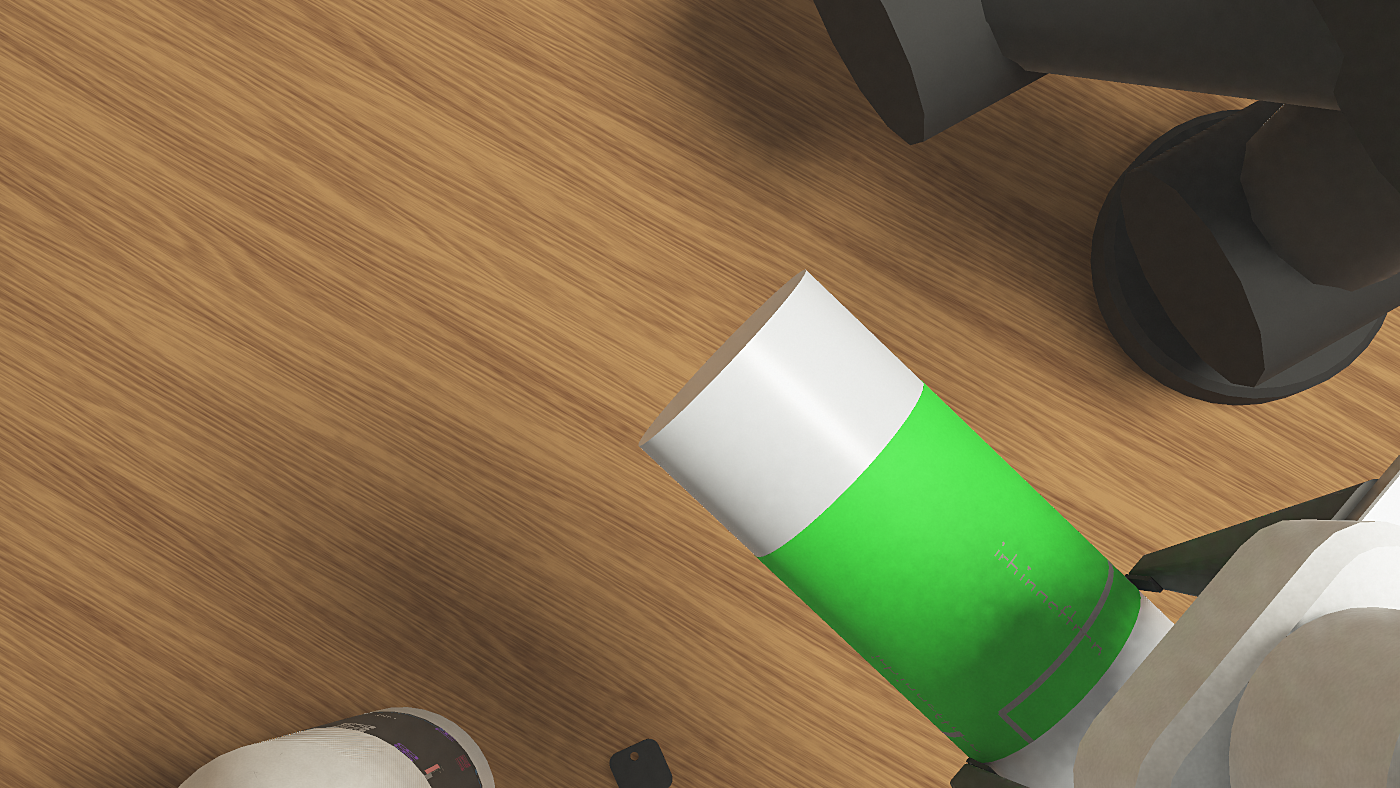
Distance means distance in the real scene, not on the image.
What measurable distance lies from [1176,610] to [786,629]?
0.180 m

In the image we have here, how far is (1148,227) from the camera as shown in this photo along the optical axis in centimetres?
74.4

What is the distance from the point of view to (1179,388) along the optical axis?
817 millimetres

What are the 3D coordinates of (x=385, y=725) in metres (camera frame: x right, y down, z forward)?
(-0.124, 0.131, 0.701)

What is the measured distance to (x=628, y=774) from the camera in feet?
2.640

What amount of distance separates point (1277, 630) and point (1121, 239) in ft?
1.707

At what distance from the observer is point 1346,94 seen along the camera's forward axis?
1.725 feet

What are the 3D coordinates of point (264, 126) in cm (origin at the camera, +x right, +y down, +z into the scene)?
(-20.8, -12.8, 84.7)

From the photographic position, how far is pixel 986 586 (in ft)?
1.361

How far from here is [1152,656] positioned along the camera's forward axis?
32.8 cm

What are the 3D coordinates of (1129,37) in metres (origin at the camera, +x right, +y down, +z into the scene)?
(0.141, -0.117, 0.581)

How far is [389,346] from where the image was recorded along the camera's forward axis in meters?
0.833

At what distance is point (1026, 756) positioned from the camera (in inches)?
16.72

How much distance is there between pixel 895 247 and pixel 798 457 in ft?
1.445

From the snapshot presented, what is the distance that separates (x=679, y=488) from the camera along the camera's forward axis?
2.703 feet

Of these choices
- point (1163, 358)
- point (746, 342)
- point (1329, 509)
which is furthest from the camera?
point (1163, 358)

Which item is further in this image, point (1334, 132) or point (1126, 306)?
point (1126, 306)

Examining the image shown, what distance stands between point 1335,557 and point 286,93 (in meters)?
0.648

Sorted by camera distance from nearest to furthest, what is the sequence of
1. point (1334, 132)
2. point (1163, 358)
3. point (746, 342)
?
point (746, 342) < point (1334, 132) < point (1163, 358)

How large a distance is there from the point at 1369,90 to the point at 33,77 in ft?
2.027

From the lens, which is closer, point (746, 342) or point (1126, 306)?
point (746, 342)

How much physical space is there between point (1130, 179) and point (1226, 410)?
0.492 ft
